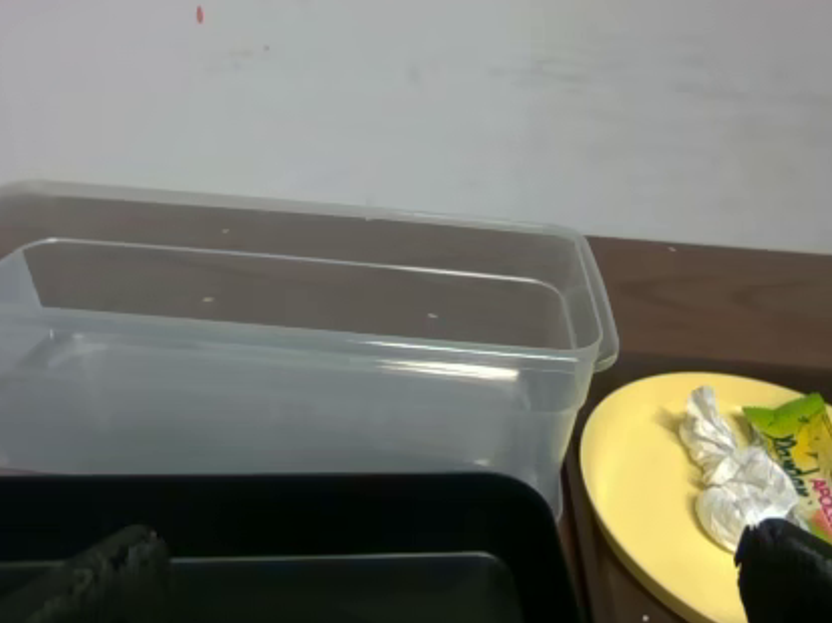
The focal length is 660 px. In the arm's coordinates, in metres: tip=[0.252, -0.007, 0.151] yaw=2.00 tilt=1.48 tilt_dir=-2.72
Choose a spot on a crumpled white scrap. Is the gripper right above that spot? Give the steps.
Crumpled white scrap: pixel (726, 465)
Spot straight below the gripper: below the image
Gap right in the image ≈ 0.146 m
Gap up in the image ≈ 0.168 m
Image right, in the arm's axes = (cos(yaw), sin(yaw)) = (cos(2.00), sin(2.00)) = (-0.416, 0.909)
Image up, in the arm's axes = (-sin(yaw), cos(yaw)) = (-0.909, -0.416)
Move = gap right × image right + gap up × image up = 0.146 × (-0.416, 0.909) + 0.168 × (-0.909, -0.416) = (-0.213, 0.063) m
Goal = tip + move = (0.252, -0.007) + (-0.213, 0.063) = (0.039, 0.056) m
Length of the move = √((-0.213)² + 0.063²) = 0.222 m
Lined up (within 0.02 m)? 0.222 ≥ 0.02, so no
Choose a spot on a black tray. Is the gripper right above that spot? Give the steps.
Black tray: pixel (205, 565)
Spot straight below the gripper: below the image
Gap right in the image ≈ -0.086 m
Gap up in the image ≈ 0.117 m
Image right, in the arm's axes = (cos(yaw), sin(yaw)) = (cos(2.00), sin(2.00)) = (-0.416, 0.909)
Image up, in the arm's axes = (-sin(yaw), cos(yaw)) = (-0.909, -0.416)
Move = gap right × image right + gap up × image up = -0.086 × (-0.416, 0.909) + 0.117 × (-0.909, -0.416) = (-0.071, -0.127) m
Goal = tip + move = (0.252, -0.007) + (-0.071, -0.127) = (0.181, -0.134) m
Length of the move = √((-0.071)² + (-0.127)²) = 0.145 m
Lined up (within 0.02 m)? 0.145 ≥ 0.02, so no
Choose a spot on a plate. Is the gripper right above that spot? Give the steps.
Plate: pixel (668, 527)
Spot straight below the gripper: below the image
Gap right in the image ≈ 0.121 m
Gap up in the image ≈ 0.152 m
Image right, in the arm's axes = (cos(yaw), sin(yaw)) = (cos(2.00), sin(2.00)) = (-0.416, 0.909)
Image up, in the arm's axes = (-sin(yaw), cos(yaw)) = (-0.909, -0.416)
Move = gap right × image right + gap up × image up = 0.121 × (-0.416, 0.909) + 0.152 × (-0.909, -0.416) = (-0.189, 0.047) m
Goal = tip + move = (0.252, -0.007) + (-0.189, 0.047) = (0.063, 0.040) m
Length of the move = √((-0.189)² + 0.047²) = 0.195 m
Lined up (within 0.02 m)? 0.195 ≥ 0.02, so no
